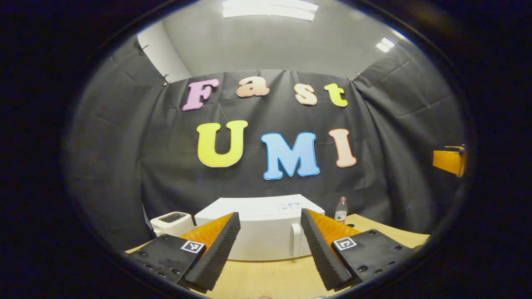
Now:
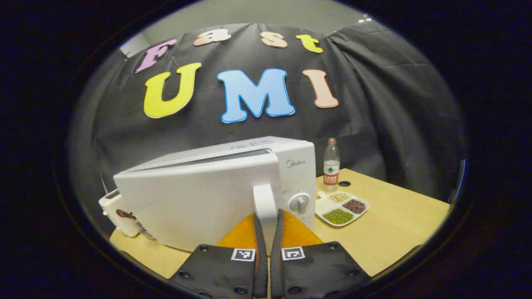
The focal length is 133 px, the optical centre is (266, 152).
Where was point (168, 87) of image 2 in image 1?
[220, 139]
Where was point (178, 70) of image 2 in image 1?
[227, 125]
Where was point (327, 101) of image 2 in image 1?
[347, 160]
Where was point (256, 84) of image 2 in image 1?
[291, 148]
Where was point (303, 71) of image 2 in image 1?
[329, 132]
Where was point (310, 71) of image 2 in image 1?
[335, 131]
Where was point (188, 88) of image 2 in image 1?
[238, 146]
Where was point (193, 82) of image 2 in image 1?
[242, 141]
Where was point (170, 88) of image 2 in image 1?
[221, 142]
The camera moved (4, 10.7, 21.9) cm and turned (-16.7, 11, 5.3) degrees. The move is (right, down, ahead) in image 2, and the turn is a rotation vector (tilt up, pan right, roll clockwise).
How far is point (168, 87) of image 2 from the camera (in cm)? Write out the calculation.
In image 1: (220, 139)
Lens distortion: too large to triangulate
Depth by eye ≈ 45.7 cm
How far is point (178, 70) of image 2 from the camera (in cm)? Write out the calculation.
In image 1: (227, 125)
Lens distortion: too large to triangulate
Depth by eye ≈ 46.0 cm
